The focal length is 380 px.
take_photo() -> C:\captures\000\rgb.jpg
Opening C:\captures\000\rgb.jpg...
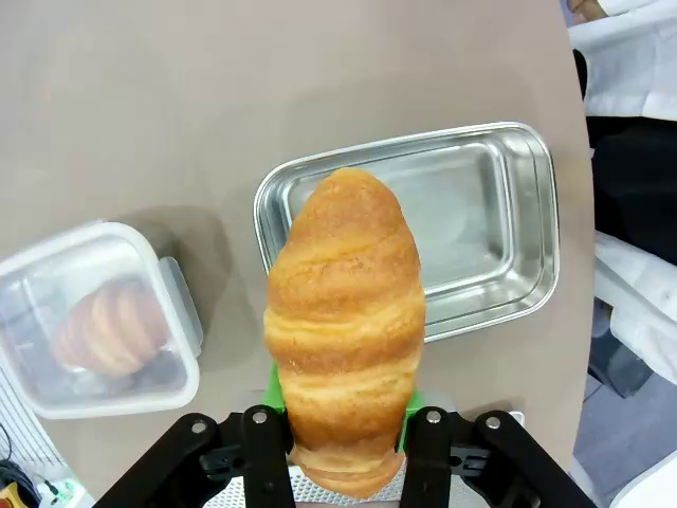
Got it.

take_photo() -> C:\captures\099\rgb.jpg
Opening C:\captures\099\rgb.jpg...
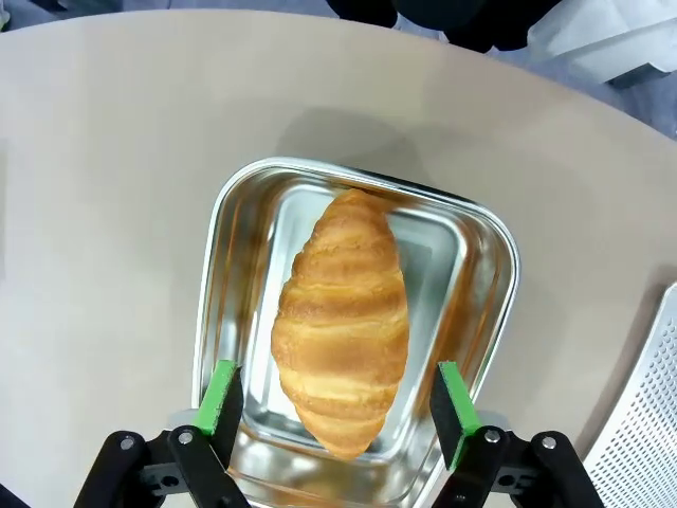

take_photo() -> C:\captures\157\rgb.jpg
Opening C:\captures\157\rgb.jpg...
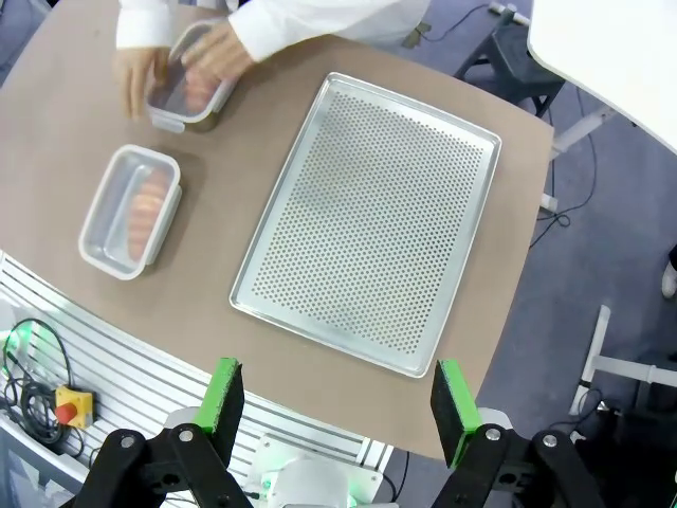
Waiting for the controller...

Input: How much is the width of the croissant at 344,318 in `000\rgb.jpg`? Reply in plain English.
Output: Approximately 4.7 centimetres.
